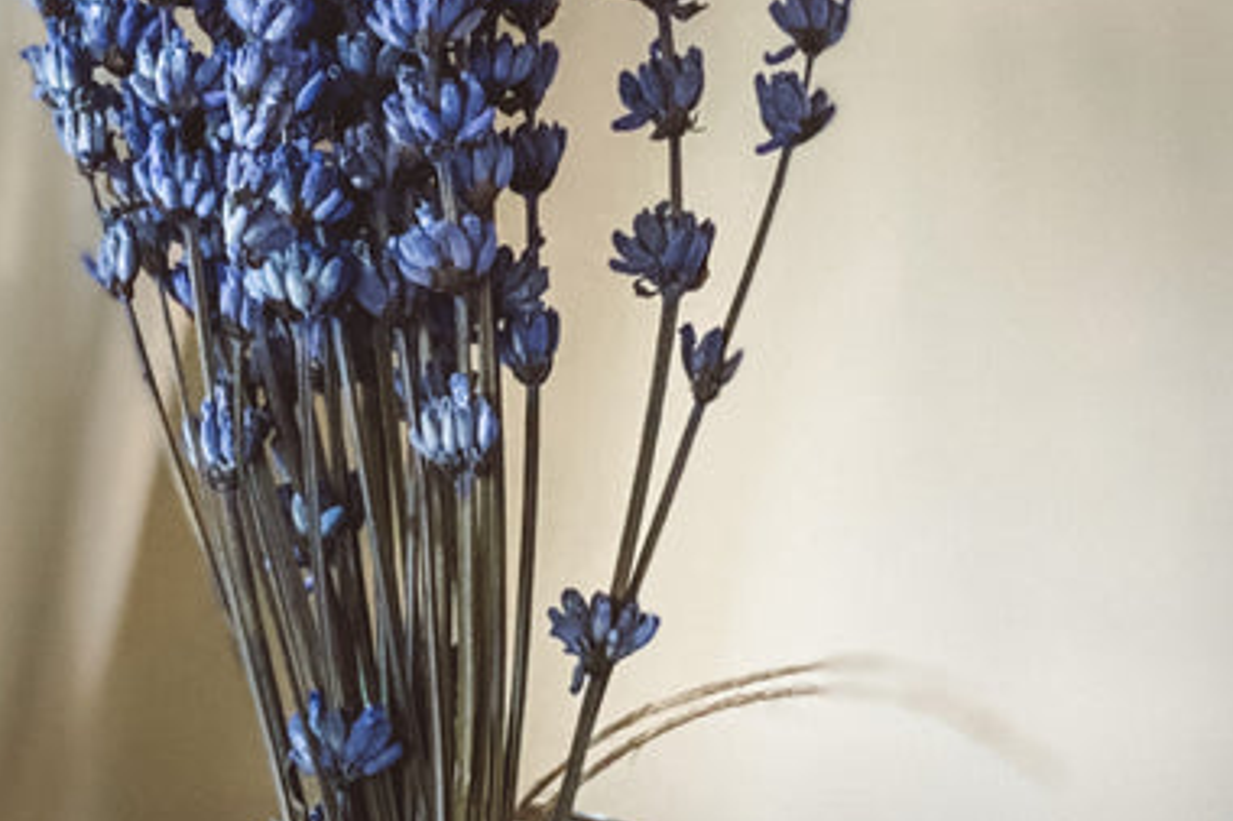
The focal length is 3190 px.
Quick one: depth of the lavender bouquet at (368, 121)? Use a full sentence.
Looking through the camera, the lavender bouquet at (368, 121) is about 42.1cm away.
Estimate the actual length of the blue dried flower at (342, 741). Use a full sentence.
The actual length of the blue dried flower at (342, 741) is close to 1.5cm.
